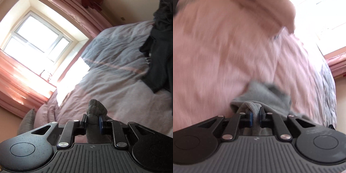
Q: Quick one: depth of the grey pillow at (27, 119)? A rough figure will do.
A: roughly 85 centimeters
Q: The grey blanket at (113, 46) is how far from the camera? A rough figure will do.
A: roughly 81 centimeters
Q: Estimate how far from the lens the spot at (172, 73) is. A rough figure will do.
A: roughly 25 centimeters
